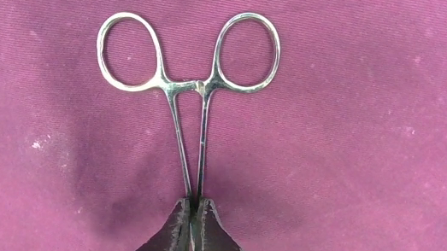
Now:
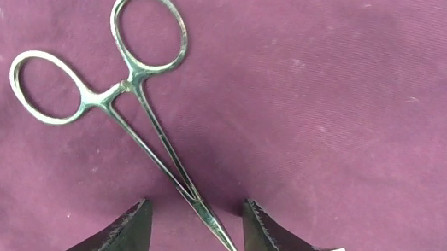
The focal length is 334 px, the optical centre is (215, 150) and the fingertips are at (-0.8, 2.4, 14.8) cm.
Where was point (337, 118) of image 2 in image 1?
[441, 176]
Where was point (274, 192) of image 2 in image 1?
[377, 242]
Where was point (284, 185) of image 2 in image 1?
[386, 236]
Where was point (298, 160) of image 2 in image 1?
[402, 213]
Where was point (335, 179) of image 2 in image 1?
[435, 231]
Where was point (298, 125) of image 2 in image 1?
[405, 182]
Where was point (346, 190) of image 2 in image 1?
[445, 241]
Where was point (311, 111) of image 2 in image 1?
[418, 170]
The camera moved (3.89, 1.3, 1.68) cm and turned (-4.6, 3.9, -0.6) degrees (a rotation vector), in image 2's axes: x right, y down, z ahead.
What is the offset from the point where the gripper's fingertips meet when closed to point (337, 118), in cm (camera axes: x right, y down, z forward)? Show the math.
In image 1: (441, 176)
Lens distortion: small
With the camera's turn undone = (441, 176) rotated by (4.6, -3.9, 0.6) degrees = (408, 151)
Shift in x = 408 − 337 = 71 px
Pixels from centre = 408 − 215 = 193 px
Depth = (focal length × move right − pixels from centre × move ahead) / shift = (334 × 3.89 − 193 × 1.68) / 71 = (1299.26 − 324.24) / 71 = 975.02 / 71 = 13.7 cm
Right of the camera = (x − centre x) × depth / focal length = (337 − 215) × 13.7 / 334 = 5.0 cm
Down from the camera = (y − centre y) × depth / focal length = (118 − 150) × 13.7 / 334 = -1.3 cm
Offset = (right, down, depth) − fingertips = (5.0, -1.3, 13.7) − (-0.8, 2.4, 14.8) = (5.8, -3.7, -1.1) cm
Would closing now pinch that exact spot? no
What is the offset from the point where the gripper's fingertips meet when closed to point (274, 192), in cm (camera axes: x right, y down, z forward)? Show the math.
In image 1: (377, 242)
Lens distortion: small
With the camera's turn undone = (377, 242) rotated by (4.6, -3.9, 0.6) degrees = (346, 213)
Shift in x = 346 − 274 = 72 px
Pixels from centre = 346 − 215 = 131 px
Depth = (focal length × move right − pixels from centre × move ahead) / shift = (334 × 3.89 − 131 × 1.68) / 72 = (1299.26 − 220.08) / 72 = 1079.18 / 72 = 15.0 cm
Right of the camera = (x − centre x) × depth / focal length = (274 − 215) × 15.0 / 334 = 2.6 cm
Down from the camera = (y − centre y) × depth / focal length = (192 − 150) × 15.0 / 334 = 1.9 cm
Offset = (right, down, depth) − fingertips = (2.6, 1.9, 15.0) − (-0.8, 2.4, 14.8) = (3.4, -0.5, 0.2) cm
Would closing now pinch that exact spot? maybe
